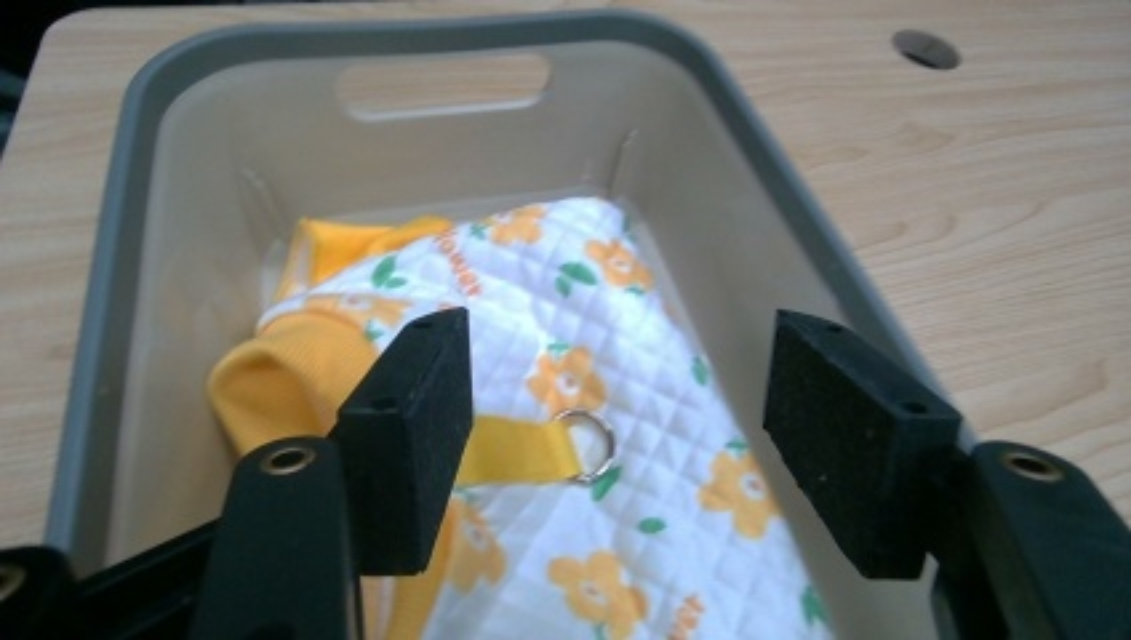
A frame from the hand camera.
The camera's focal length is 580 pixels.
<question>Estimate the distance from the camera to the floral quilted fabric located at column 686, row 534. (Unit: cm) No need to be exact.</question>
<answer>About 17cm</answer>
